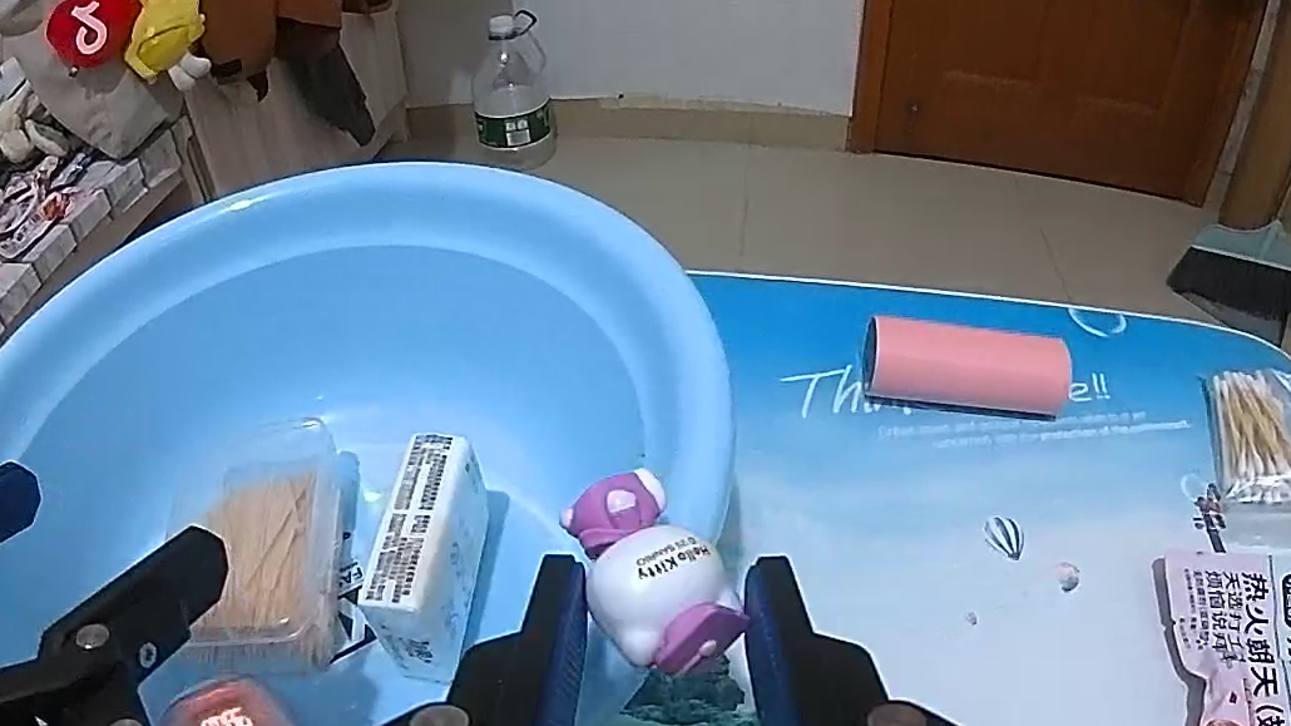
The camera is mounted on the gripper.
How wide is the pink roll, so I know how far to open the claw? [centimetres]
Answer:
Measured across, the pink roll comes to 3 centimeters.
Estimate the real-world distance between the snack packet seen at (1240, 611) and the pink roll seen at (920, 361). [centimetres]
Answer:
The estimated distance from the pink roll seen at (920, 361) to the snack packet seen at (1240, 611) is 16 centimeters.
